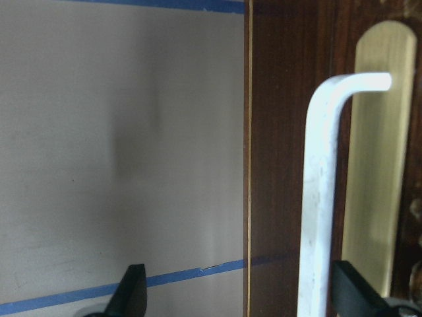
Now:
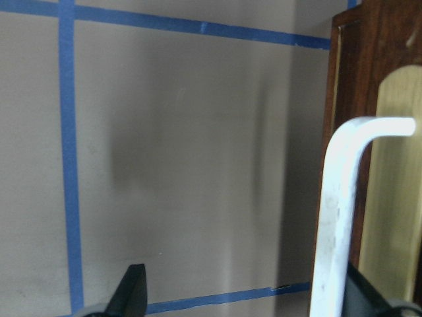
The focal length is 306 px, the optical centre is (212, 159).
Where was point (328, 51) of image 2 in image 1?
[242, 15]
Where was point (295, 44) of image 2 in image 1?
[203, 9]
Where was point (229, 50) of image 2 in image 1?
[126, 18]
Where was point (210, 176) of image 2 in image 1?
[120, 155]
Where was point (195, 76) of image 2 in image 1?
[89, 48]
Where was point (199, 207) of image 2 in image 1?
[110, 189]
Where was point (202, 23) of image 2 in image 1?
out of view
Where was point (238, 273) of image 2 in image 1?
[162, 255]
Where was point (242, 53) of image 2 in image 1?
[142, 21]
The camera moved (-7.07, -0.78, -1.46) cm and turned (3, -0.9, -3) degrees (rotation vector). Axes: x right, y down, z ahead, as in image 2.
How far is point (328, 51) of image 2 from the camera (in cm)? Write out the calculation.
In image 1: (242, 15)
Lens distortion: small
With the camera's turn undone = (242, 15) rotated by (-3, 0.9, 3) degrees = (253, 36)
Disparity in x = 253 - 328 = -75 px
Pixels from centre = 253 - 212 = 41 px
Depth = (focal length · move right - pixels from centre · move ahead) / disparity = (306 · (-7.07) - 41 · (-1.46)) / (-75) = (-2163.42 - (-59.86)) / (-75) = -2103.56 / (-75) = 28.0 cm
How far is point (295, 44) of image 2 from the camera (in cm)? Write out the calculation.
In image 1: (203, 9)
Lens distortion: small
With the camera's turn undone = (203, 9) rotated by (-3, 0.9, 3) degrees = (215, 28)
Disparity in x = 215 - 295 = -80 px
Pixels from centre = 215 - 212 = 3 px
Depth = (focal length · move right - pixels from centre · move ahead) / disparity = (306 · (-7.07) - 3 · (-1.46)) / (-80) = (-2163.42 - (-4.38)) / (-80) = -2159.04 / (-80) = 27.0 cm
